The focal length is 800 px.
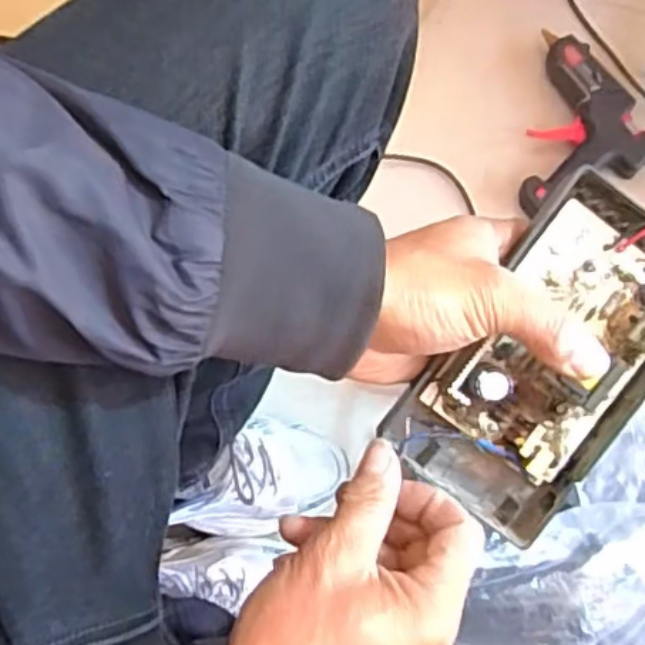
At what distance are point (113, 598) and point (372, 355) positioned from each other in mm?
159

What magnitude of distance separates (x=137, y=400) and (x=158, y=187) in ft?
0.363

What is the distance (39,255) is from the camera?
292 mm

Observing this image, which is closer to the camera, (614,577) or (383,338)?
(383,338)

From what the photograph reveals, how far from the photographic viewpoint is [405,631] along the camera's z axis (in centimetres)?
31.4

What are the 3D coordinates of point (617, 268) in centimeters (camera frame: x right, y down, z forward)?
(14.7, -2.7, 39.7)

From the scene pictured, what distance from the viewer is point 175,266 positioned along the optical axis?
0.314m

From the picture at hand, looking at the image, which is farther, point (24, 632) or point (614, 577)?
point (614, 577)

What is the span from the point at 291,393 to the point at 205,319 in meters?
0.495

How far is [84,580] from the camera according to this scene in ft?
1.152

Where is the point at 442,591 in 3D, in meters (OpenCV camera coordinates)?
(0.049, 0.111, 0.326)

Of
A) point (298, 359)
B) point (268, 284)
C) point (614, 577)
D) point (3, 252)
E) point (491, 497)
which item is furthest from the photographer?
point (614, 577)

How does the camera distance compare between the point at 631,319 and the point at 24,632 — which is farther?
the point at 631,319

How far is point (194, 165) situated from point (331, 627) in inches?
7.48

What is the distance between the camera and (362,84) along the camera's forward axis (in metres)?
0.380

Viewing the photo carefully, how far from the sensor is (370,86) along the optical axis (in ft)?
1.257

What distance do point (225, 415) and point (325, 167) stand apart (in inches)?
10.19

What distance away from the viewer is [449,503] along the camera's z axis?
36.0 cm

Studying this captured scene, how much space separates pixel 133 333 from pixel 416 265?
0.124m

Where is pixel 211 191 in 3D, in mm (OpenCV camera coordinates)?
(-44, -51, 321)

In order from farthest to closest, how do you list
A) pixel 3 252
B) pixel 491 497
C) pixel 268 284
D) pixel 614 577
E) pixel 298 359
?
pixel 614 577, pixel 491 497, pixel 298 359, pixel 268 284, pixel 3 252

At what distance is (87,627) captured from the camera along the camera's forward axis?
346 millimetres

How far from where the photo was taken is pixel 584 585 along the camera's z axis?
24.15 inches
